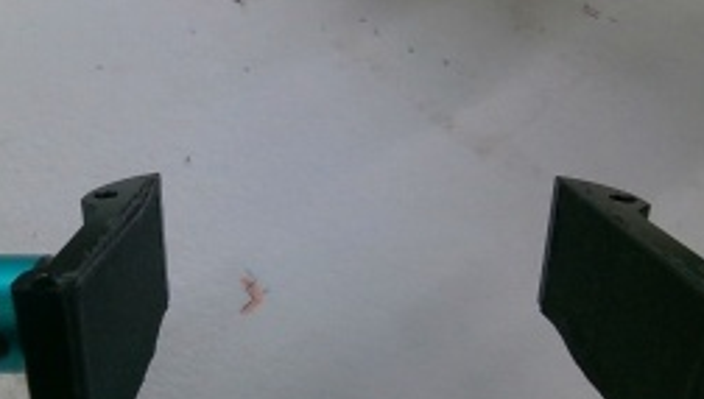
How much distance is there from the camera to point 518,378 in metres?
0.16

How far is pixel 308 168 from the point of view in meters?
0.20

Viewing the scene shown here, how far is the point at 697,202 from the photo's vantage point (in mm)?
202

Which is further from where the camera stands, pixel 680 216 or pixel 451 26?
pixel 451 26

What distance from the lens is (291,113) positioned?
212 mm

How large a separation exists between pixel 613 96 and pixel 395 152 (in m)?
0.09

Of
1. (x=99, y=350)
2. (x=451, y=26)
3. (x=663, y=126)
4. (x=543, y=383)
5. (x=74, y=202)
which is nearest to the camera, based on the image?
(x=99, y=350)

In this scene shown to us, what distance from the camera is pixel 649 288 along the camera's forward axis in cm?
8.1

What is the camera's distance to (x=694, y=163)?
21.3 cm

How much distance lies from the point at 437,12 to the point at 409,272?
12.8 centimetres

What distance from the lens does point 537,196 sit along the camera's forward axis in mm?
198

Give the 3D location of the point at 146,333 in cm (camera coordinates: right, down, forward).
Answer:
(-3.2, 2.1, 9.3)

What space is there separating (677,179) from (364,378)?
12.6 centimetres

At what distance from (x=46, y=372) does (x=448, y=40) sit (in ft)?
0.68

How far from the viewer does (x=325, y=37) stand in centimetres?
23.9

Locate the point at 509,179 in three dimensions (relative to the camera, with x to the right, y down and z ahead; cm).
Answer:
(5.0, -0.6, 20.1)

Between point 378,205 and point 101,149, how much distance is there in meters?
0.09

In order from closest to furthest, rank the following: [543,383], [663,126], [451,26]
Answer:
[543,383] → [663,126] → [451,26]

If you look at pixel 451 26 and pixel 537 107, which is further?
pixel 451 26

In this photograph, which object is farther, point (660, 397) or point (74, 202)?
point (74, 202)

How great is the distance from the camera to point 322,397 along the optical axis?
0.15m

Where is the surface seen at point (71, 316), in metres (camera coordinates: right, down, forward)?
(-0.033, 0.014, 0.068)

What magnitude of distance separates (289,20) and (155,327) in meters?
0.17
